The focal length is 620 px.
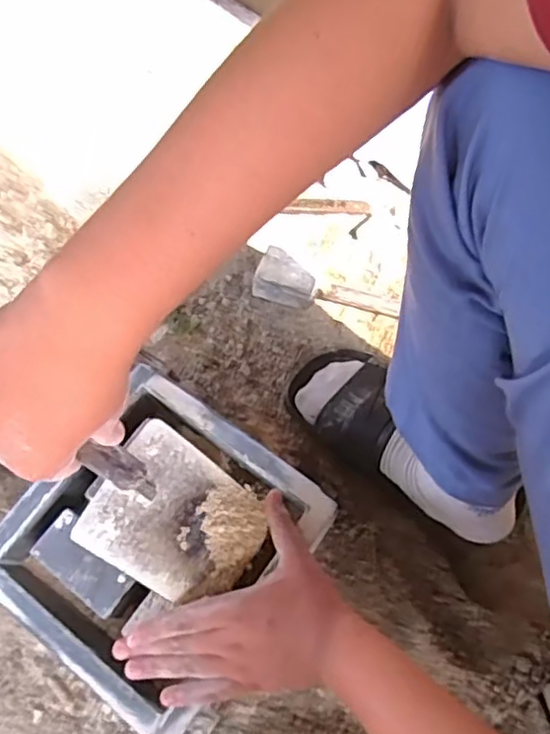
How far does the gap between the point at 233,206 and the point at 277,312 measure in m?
0.491

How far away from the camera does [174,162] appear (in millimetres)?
286

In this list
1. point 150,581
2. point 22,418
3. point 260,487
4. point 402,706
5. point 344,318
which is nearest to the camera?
point 22,418

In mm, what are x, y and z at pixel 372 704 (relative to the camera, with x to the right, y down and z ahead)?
(67, 229, 443)

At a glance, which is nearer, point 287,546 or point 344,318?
point 287,546

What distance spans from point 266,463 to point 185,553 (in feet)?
0.352

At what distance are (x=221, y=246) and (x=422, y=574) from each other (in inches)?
19.11

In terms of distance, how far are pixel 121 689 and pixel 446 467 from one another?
32.8 cm

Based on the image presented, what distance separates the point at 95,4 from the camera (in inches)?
38.10

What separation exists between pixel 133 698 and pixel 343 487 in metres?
0.276

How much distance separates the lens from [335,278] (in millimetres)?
786

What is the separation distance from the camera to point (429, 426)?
1.703 ft

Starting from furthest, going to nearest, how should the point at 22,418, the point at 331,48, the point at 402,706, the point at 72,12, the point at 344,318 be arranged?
the point at 72,12
the point at 344,318
the point at 402,706
the point at 22,418
the point at 331,48

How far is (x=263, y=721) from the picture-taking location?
628 millimetres

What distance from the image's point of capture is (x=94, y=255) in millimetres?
291

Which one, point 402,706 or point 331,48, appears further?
point 402,706

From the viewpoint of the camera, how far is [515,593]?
66.2cm

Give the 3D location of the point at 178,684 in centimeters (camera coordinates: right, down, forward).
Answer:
(-7.7, 25.5, 52.7)

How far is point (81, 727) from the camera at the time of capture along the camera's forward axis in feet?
2.117

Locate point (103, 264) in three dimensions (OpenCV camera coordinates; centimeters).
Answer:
(-8.0, -4.9, 29.2)

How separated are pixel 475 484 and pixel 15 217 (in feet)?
2.149

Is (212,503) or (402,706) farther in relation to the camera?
(212,503)

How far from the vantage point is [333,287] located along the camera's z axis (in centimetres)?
76.3
